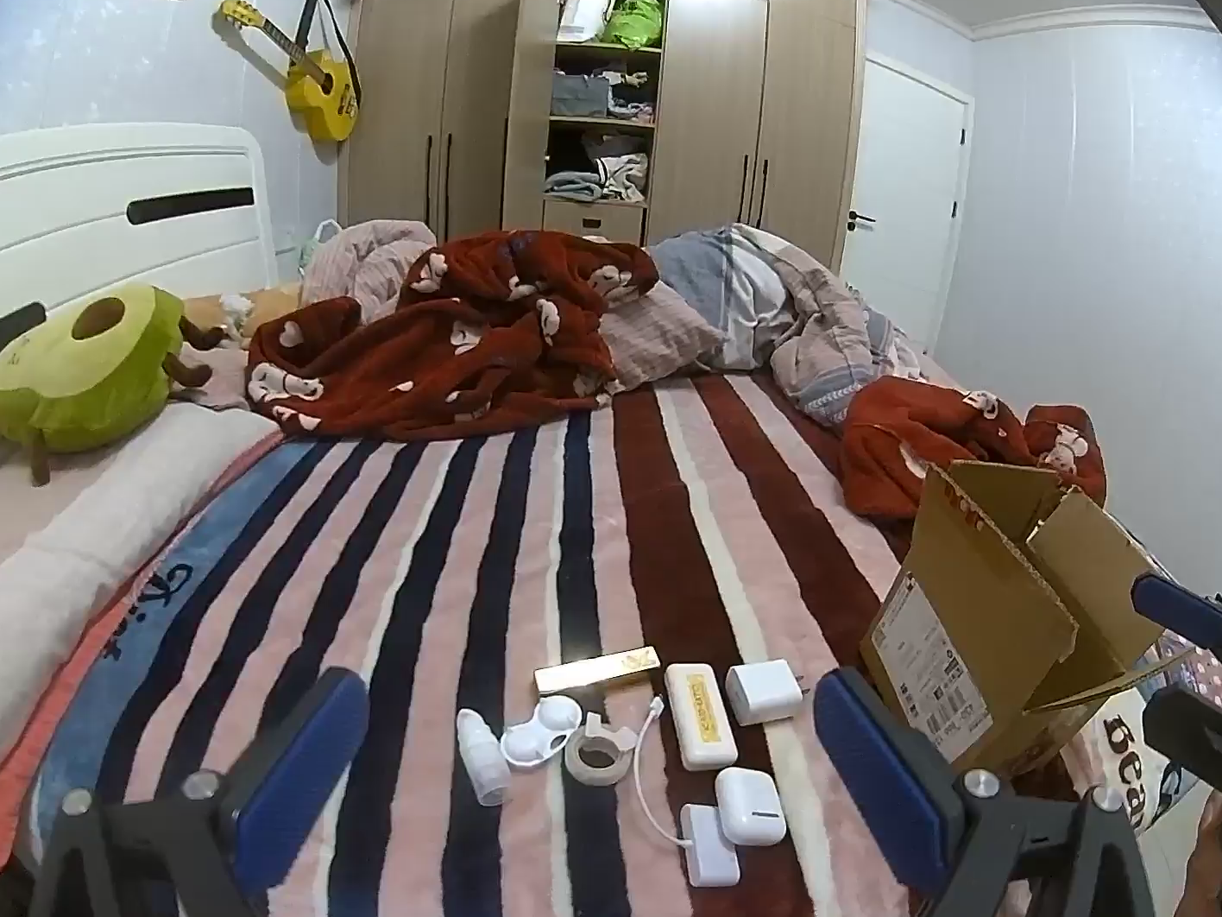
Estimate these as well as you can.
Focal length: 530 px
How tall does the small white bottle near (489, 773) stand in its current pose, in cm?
1.8 cm
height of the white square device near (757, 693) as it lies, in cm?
2.4 cm
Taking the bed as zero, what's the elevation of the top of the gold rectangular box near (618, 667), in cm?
1.6 cm
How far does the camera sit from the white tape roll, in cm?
31.3 cm
